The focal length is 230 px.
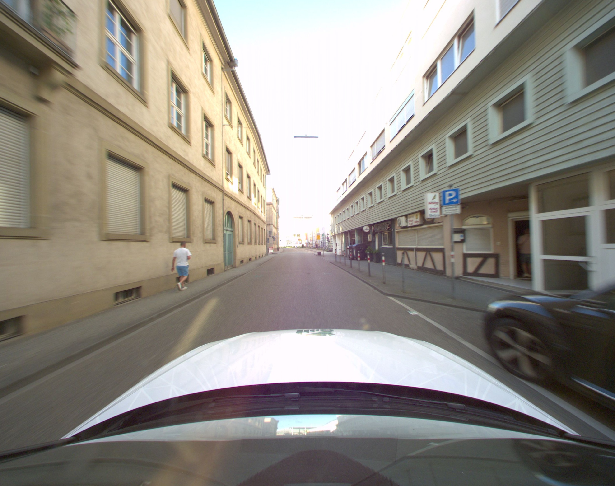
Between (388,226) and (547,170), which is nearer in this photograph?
(547,170)

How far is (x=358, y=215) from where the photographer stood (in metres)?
21.2

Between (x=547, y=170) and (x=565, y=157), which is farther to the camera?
(x=547, y=170)

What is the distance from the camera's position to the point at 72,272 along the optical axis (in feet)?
15.7

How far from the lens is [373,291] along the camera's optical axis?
25.3 ft

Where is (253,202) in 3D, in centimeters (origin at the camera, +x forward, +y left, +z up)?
(2319, 592, 394)

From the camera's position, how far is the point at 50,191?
4401mm

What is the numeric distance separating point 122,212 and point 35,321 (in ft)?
10.4

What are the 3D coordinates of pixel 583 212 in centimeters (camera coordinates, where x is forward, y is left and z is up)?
(502, -593, 64)

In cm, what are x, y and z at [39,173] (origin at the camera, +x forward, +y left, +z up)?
(426, 504, 125)

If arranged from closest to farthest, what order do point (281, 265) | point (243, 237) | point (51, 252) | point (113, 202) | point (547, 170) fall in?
point (51, 252)
point (547, 170)
point (113, 202)
point (281, 265)
point (243, 237)

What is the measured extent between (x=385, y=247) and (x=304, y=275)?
6.97 meters

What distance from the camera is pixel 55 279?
4.48 meters

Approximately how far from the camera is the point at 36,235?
13.5 feet

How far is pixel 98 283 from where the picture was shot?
5.35m

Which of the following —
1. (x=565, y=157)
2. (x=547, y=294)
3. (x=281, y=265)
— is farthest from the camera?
(x=281, y=265)

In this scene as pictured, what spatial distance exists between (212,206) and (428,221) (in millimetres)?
11109

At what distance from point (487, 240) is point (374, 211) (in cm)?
874

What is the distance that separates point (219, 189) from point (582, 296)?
14160 mm

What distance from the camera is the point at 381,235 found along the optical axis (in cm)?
1657

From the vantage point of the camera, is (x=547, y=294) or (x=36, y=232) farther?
(x=36, y=232)

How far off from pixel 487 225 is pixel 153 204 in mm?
11666

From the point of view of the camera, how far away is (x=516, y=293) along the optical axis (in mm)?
2892
